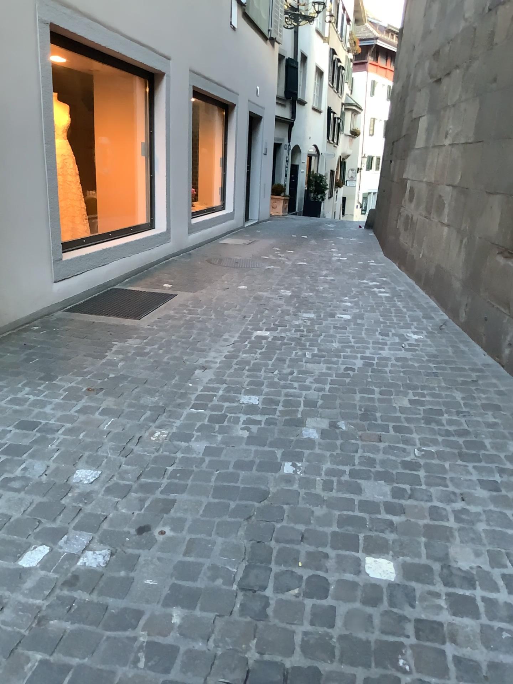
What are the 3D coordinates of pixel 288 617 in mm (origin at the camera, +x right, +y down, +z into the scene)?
(93, 790, 1587)

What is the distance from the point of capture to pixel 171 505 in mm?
2107

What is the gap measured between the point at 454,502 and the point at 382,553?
0.43 metres

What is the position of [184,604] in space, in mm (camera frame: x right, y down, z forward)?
(-205, 775, 1635)

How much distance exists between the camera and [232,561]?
181 centimetres

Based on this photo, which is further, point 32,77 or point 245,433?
point 32,77

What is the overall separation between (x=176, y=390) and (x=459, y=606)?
1.86m

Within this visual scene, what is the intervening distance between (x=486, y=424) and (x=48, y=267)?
3.12m

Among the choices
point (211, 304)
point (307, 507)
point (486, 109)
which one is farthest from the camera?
point (211, 304)

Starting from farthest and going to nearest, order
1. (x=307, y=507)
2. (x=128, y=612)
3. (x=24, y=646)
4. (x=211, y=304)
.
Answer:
(x=211, y=304)
(x=307, y=507)
(x=128, y=612)
(x=24, y=646)

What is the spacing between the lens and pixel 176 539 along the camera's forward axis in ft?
6.27

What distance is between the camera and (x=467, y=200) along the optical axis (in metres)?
4.50

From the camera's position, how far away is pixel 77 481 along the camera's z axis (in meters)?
2.22

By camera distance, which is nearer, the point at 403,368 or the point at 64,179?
the point at 403,368

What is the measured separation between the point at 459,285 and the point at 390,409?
6.48ft

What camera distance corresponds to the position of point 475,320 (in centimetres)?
408

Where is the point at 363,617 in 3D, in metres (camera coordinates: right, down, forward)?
(0.30, 0.79, 1.59)

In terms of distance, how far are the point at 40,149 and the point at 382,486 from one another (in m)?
3.16

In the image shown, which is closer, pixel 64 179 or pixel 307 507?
pixel 307 507

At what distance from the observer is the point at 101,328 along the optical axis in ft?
13.4

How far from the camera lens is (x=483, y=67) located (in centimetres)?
438

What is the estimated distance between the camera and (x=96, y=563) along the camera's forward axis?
1.79 meters

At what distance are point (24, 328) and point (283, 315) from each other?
196 centimetres
